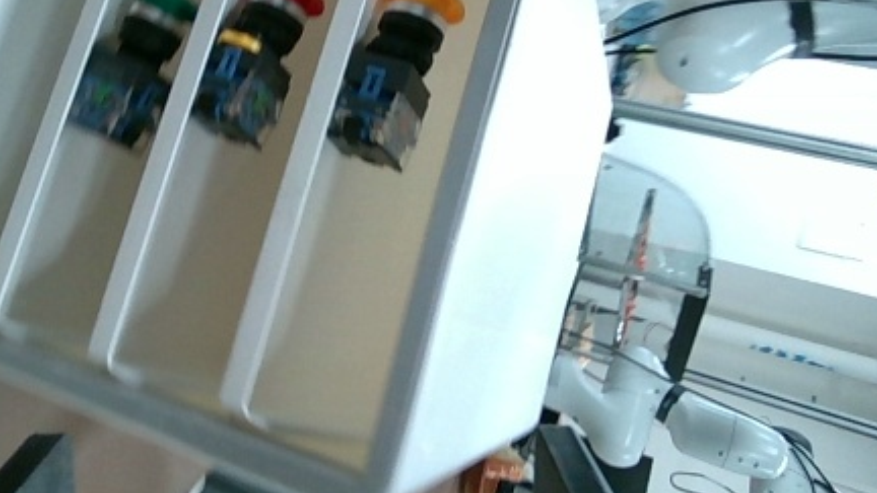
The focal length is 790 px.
Splitting the photo down the middle, which half would be safe to throw away if the green-capped button located at (137,57) is needed, left or right?
Options: right | left
Answer: right
To slide the red-capped button located at (252,51) to the horizontal centre of the photo, which way should it move, left or right?
Options: left | right
Answer: right
